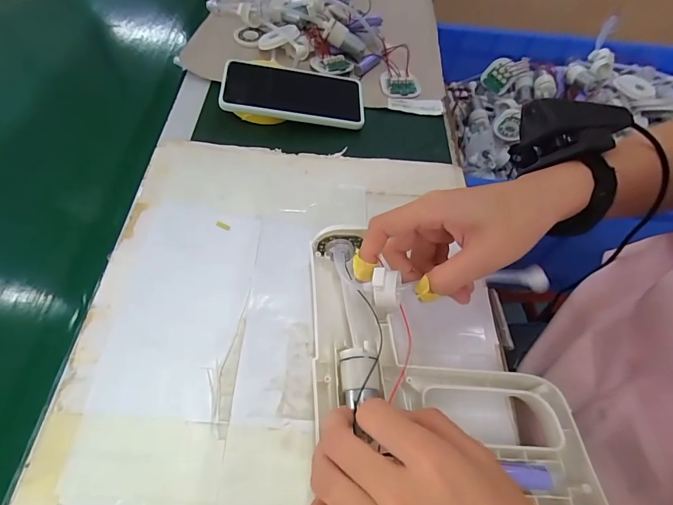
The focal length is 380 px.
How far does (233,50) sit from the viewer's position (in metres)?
0.54

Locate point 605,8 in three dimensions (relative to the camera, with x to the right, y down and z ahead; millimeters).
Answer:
(559, -511, 834)

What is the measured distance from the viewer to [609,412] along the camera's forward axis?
308 millimetres

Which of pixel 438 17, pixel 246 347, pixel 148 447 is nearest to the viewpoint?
pixel 148 447

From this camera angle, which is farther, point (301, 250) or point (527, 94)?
point (527, 94)

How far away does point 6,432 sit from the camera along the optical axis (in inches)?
11.36

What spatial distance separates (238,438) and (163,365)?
0.260ft

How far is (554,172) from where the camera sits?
27.6 centimetres

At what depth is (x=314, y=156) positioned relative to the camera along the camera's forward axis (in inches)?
16.76

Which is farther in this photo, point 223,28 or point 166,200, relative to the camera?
point 223,28

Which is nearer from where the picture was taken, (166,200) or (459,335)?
(459,335)

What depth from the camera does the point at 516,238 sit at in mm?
254

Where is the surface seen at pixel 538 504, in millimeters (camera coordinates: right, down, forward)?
(124, 157, 245)

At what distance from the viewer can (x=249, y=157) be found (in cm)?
41.7

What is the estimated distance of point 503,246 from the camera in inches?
9.90

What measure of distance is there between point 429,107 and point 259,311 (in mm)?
339

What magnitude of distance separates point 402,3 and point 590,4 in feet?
1.34

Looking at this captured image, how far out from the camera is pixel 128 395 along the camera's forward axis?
0.877 ft

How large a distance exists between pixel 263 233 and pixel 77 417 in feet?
0.67

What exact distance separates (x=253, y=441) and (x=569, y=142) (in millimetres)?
300

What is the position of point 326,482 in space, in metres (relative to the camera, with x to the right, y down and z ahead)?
(-0.006, 0.115, 0.191)

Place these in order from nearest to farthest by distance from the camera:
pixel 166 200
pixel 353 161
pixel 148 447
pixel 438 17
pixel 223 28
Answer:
pixel 148 447 → pixel 166 200 → pixel 353 161 → pixel 223 28 → pixel 438 17

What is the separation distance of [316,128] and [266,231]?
6.13 inches
